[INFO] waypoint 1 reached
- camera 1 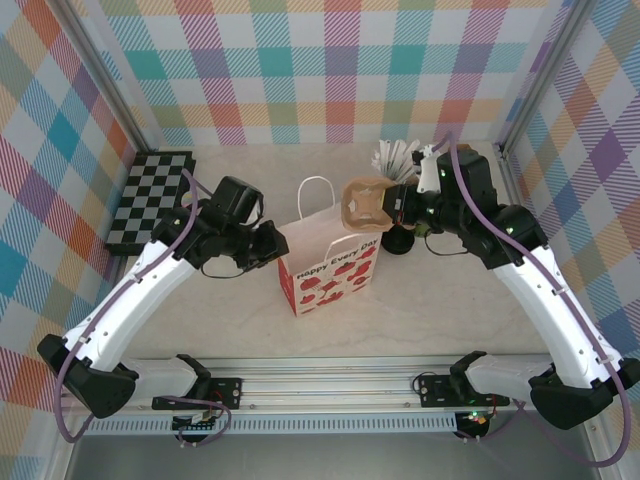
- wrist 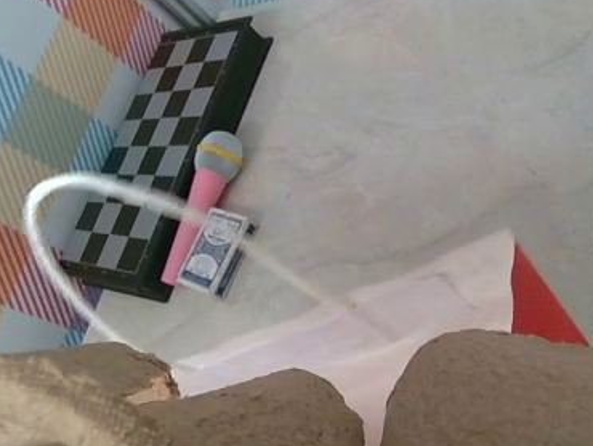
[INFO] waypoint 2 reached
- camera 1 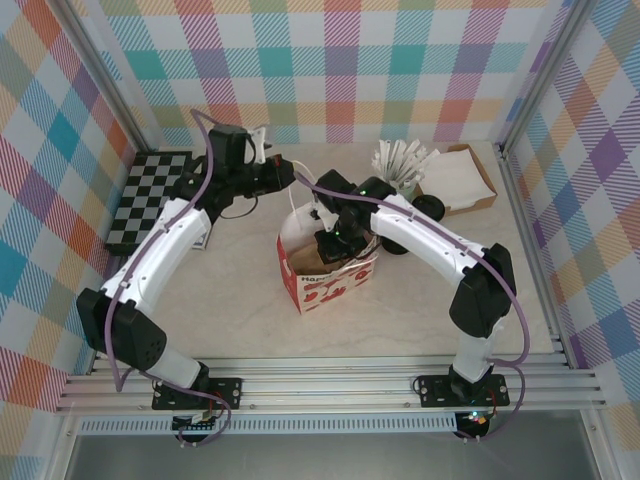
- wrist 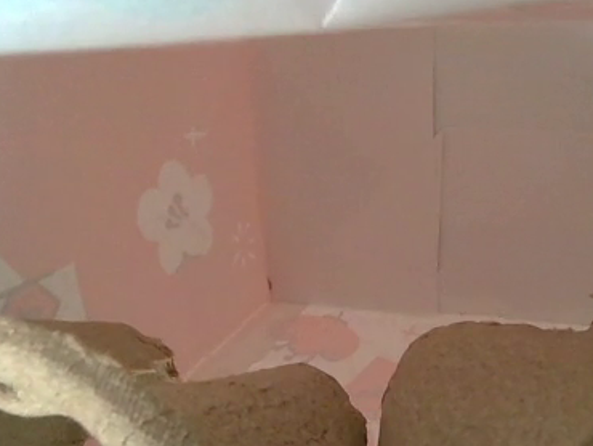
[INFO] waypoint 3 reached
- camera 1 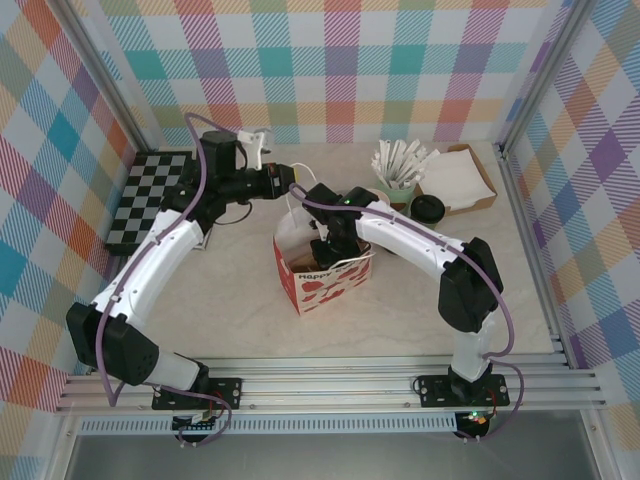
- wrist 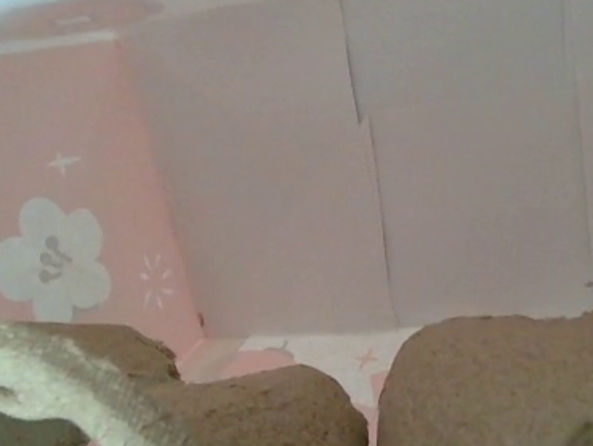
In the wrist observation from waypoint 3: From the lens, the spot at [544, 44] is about 17.3 cm away.
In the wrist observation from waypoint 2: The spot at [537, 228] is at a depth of 22.4 cm.
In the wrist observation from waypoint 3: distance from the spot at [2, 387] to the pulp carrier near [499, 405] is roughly 5.6 cm
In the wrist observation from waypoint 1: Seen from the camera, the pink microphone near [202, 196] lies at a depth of 71.1 cm.
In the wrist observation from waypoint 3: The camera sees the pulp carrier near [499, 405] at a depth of 6.5 cm.
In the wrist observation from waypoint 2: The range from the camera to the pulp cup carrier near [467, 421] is 6.1 cm.
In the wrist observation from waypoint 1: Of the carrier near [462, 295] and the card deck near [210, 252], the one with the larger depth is the card deck.
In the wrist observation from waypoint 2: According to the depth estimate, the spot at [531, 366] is 6.5 cm from the camera.
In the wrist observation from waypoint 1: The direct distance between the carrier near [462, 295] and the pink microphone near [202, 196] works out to 33.0 cm.
